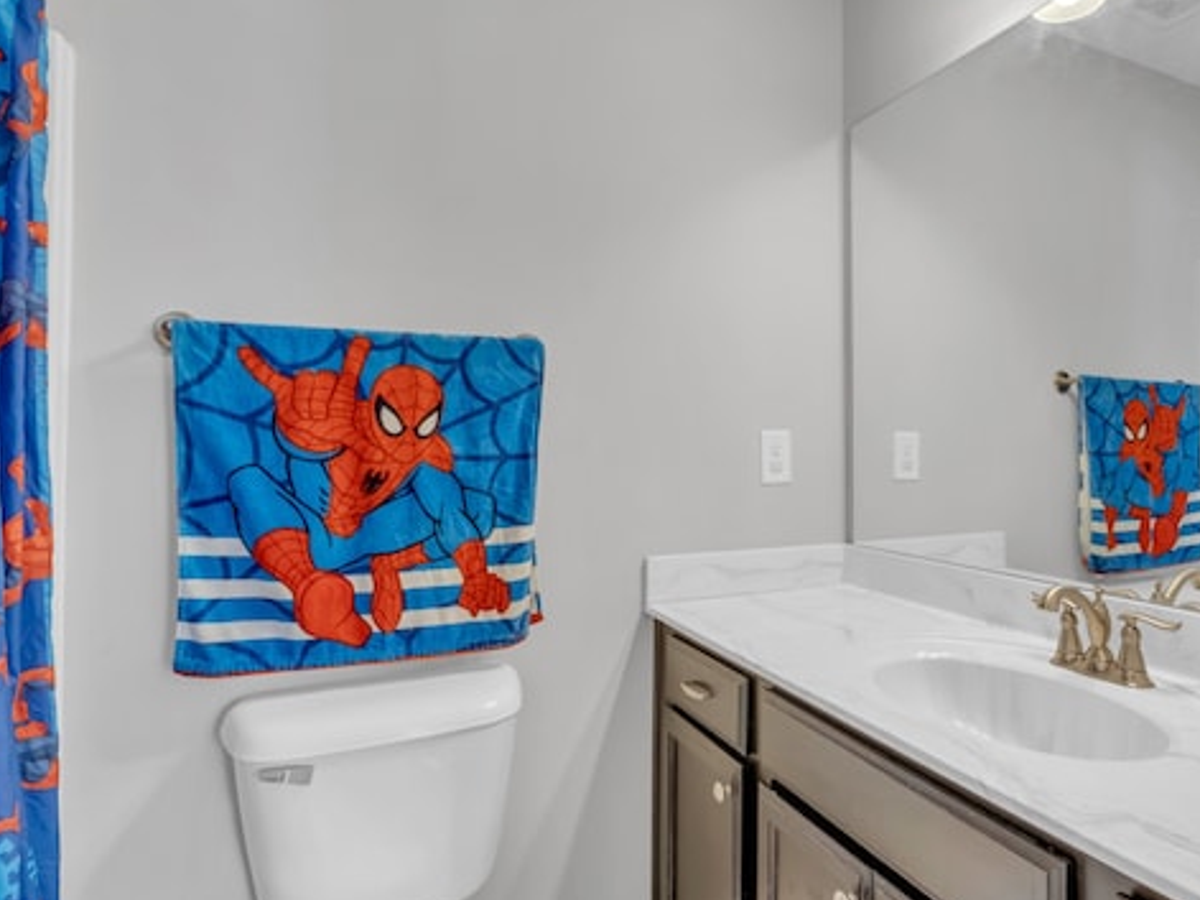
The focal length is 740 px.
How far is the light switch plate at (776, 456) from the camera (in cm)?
178.0
